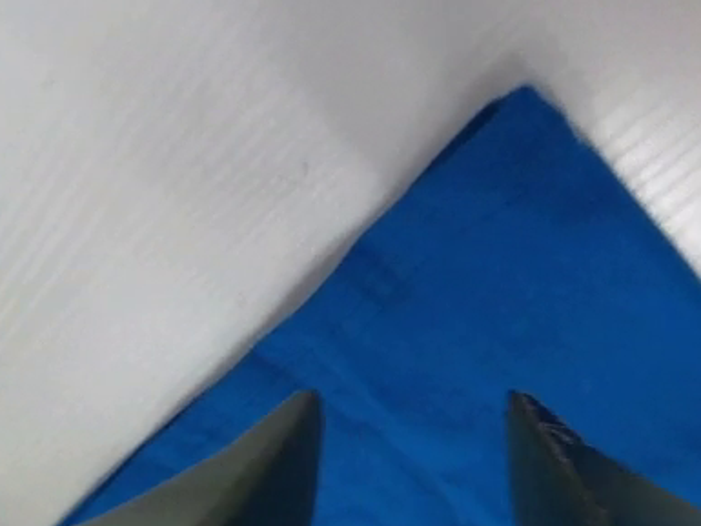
From where this photo was taken, how far away is the point at (119, 131) (m)? 0.192
From where this photo was taken, how far away is the point at (317, 514) (m)? 0.241
From where this photo was taken, how far away is the point at (641, 55) (m)? 0.161
From where this photo was taken, how far away is the point at (294, 77) (m)? 0.178
From where this photo was taken, how far away is the point at (419, 466) (m)? 0.223
From where this photo was taken, how far away is the point at (667, 284) (m)? 0.182
